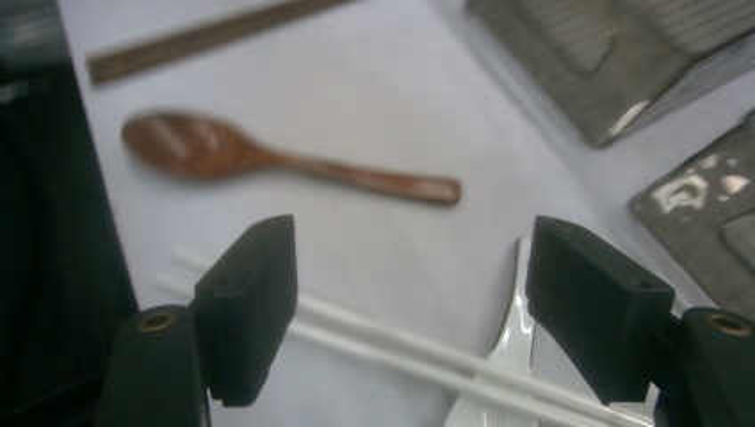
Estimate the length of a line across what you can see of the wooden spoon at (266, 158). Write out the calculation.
Physical span ~ 18.0 cm
Opposite edges: (123, 134), (460, 191)
Apparent span = sqrt((460 - 123)**2 + (191 - 134)**2) = 342 px
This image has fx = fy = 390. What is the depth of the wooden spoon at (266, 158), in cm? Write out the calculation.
Distance from the camera = focal length * physical span / apparent span = 390 * 18.0 / 342 = 20.5 cm
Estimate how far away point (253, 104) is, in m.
0.238
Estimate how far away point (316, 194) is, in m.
0.215
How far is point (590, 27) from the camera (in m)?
0.209
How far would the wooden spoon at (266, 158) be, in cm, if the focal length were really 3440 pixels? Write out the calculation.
Distance from the camera = focal length * physical span / apparent span = 3440 * 18.0 / 342 = 181.1 cm
